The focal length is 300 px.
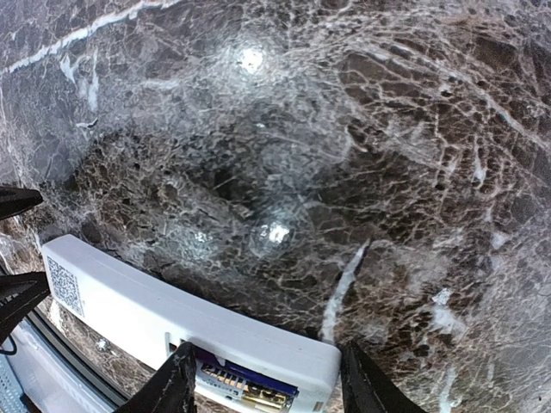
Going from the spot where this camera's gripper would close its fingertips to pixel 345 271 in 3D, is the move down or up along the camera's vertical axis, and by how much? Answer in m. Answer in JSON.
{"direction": "up", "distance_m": 0.032}

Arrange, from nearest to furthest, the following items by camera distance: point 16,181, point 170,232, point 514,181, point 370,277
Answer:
point 514,181, point 370,277, point 170,232, point 16,181

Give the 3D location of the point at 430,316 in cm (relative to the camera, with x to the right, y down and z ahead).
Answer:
(5.3, 3.5, 8.1)

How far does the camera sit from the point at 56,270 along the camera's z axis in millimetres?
118

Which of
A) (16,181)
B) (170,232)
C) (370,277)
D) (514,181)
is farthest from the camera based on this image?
(16,181)

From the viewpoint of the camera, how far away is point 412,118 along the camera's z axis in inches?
2.75

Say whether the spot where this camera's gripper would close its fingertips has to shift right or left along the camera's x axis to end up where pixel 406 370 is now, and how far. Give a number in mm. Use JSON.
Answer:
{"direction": "right", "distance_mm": 50}

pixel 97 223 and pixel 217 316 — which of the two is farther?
pixel 97 223

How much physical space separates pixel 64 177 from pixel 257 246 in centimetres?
11.3

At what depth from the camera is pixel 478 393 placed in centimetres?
7.9

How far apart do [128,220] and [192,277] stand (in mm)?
38

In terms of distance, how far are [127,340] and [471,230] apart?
13.3 centimetres

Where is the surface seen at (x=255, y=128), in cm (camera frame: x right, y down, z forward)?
(-0.4, -2.4, 8.7)

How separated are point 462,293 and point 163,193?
10.9cm

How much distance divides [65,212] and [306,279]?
13.2 centimetres

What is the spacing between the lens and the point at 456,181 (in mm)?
69

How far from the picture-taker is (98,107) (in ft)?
0.357

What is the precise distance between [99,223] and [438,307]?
0.475 ft

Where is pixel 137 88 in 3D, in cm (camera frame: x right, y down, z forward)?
(-5.0, -4.5, 9.9)

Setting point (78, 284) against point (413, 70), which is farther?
point (78, 284)

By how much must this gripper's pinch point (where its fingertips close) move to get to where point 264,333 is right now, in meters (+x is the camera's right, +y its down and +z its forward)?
(-0.001, -0.009, 0.001)

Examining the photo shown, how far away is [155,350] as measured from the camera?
0.102 metres

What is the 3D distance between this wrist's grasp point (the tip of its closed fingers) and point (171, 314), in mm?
37

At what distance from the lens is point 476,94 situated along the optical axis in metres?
0.061

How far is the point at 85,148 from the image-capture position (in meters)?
0.118

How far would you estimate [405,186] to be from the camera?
75 millimetres

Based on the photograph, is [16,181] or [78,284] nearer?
[78,284]
